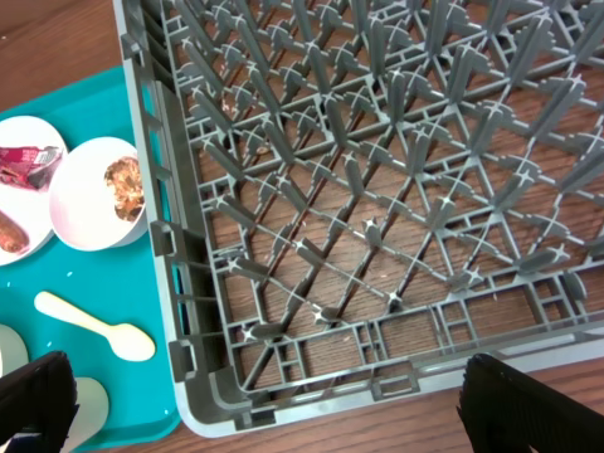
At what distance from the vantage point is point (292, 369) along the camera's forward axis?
36.9 centimetres

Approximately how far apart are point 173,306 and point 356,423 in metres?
0.190

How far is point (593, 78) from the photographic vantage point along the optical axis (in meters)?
0.373

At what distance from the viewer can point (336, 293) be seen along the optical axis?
377 millimetres

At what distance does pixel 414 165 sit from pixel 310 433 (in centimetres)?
25.1

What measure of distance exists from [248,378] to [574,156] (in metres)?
0.341

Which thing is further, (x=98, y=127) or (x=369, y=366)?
(x=98, y=127)

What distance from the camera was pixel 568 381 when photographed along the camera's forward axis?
0.335m

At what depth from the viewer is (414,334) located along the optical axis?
357 mm

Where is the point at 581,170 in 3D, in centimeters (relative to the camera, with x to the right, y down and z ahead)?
(20.4, -4.1, 31.5)

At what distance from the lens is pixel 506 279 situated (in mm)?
350

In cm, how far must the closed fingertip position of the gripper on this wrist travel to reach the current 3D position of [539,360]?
21.8

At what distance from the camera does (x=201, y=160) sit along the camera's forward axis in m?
0.429

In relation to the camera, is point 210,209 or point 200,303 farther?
point 210,209

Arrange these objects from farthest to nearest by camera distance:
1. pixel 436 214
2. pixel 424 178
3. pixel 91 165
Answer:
1. pixel 91 165
2. pixel 424 178
3. pixel 436 214

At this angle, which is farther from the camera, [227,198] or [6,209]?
[6,209]

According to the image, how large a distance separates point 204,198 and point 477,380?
35.7cm

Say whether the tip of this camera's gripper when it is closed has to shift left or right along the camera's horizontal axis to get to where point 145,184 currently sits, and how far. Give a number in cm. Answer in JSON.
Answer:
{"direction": "left", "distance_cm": 12.2}

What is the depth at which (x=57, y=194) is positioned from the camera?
1.358 ft

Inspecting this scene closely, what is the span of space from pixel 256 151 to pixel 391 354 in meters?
0.229

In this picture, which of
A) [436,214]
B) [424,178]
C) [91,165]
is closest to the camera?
[436,214]

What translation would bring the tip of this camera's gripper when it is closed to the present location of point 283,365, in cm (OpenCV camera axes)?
(-0.9, 9.0, 27.2)

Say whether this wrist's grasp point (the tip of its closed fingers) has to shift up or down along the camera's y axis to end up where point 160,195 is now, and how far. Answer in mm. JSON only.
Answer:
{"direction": "up", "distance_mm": 62}

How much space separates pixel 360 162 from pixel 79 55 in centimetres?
39.7

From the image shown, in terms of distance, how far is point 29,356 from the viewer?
0.430 m

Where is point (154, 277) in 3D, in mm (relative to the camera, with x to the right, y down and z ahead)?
(-156, 54, 418)

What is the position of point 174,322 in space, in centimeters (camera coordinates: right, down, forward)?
(-9.7, 7.3, 30.1)
